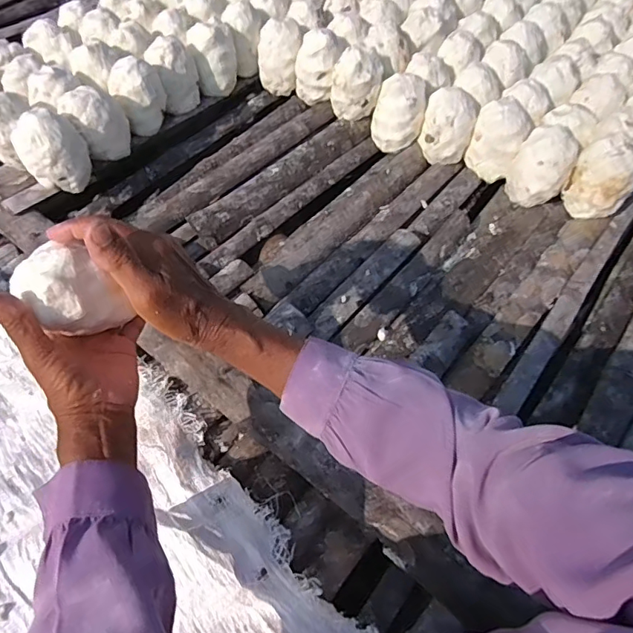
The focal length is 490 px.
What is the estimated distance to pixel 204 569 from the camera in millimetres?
453

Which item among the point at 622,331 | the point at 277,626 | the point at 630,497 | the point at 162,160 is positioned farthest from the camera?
the point at 162,160

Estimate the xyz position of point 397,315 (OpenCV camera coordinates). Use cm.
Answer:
(10.3, -0.2, 66.7)

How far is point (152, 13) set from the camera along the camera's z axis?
0.797 metres

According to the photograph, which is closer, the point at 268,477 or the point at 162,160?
the point at 268,477

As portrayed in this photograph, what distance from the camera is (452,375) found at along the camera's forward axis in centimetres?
60.1

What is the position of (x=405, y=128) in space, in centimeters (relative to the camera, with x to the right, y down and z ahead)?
(13.4, -29.5, 79.0)

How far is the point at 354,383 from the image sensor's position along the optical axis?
0.363m

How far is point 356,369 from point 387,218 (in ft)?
1.407

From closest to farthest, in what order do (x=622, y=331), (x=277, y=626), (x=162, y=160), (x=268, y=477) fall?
1. (x=277, y=626)
2. (x=268, y=477)
3. (x=622, y=331)
4. (x=162, y=160)

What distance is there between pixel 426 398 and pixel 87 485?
246 mm

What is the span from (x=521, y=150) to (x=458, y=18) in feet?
1.043

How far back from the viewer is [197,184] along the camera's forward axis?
0.726 m

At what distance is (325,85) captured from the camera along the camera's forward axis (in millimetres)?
802

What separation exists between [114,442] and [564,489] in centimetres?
29.4

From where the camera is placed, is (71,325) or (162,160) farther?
(162,160)

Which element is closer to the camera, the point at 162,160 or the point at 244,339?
the point at 244,339

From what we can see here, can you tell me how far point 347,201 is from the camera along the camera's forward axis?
2.460 ft

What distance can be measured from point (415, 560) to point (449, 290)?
348 millimetres

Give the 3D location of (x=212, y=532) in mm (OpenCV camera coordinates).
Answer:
(-105, 214, 480)

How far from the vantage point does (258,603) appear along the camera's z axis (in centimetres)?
45.4

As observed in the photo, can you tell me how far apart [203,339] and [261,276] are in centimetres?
31.4

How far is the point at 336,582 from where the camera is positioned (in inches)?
18.61
